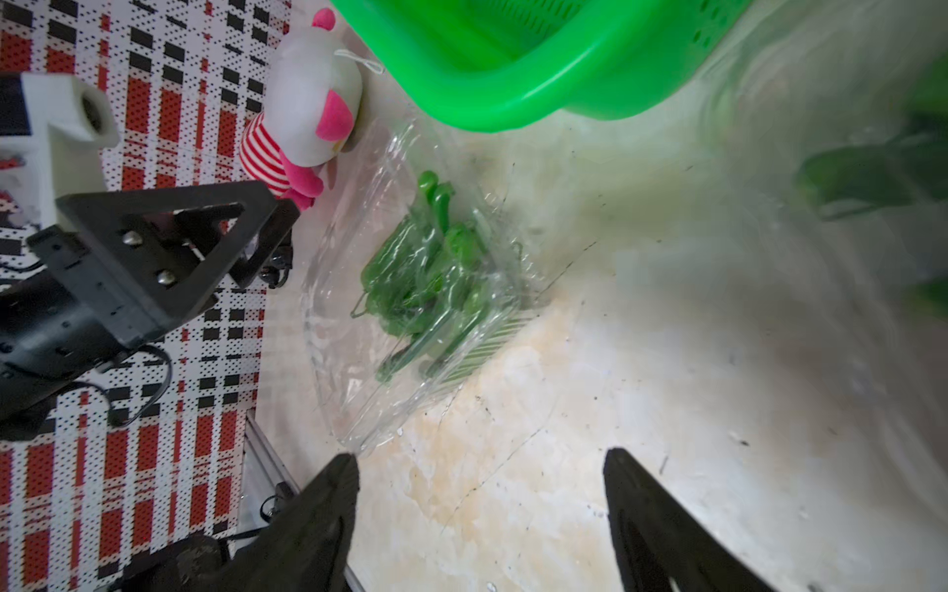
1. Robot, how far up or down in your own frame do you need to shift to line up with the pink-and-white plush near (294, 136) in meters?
up by 0.070 m
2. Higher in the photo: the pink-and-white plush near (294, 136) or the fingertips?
the pink-and-white plush near (294, 136)
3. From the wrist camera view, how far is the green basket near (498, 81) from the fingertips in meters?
approximately 0.108 m
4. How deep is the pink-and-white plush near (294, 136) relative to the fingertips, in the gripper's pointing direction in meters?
approximately 0.284 m
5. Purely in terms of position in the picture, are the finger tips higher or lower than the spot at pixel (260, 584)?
higher
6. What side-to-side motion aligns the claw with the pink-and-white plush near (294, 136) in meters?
left by 0.177 m
